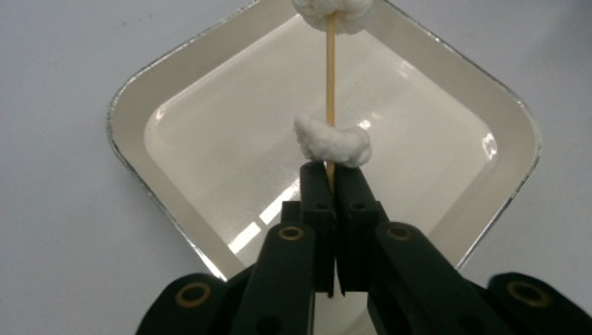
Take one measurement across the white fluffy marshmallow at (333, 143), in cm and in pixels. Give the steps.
Physical size ~ 2.0 cm
Edge pixels: (297, 134), (370, 152)
Apparent size = sqrt((370 - 297)**2 + (152 - 134)**2) = 75 px
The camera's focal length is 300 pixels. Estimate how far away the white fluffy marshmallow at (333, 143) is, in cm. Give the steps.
Depth = focal length * physical size / apparent size = 300 * 2.0 / 75 = 8.0 cm
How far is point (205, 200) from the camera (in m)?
0.131
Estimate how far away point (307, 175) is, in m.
0.085
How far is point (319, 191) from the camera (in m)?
0.078
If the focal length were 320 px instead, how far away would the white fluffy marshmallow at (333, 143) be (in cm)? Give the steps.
Depth = focal length * physical size / apparent size = 320 * 2.0 / 75 = 8.5 cm
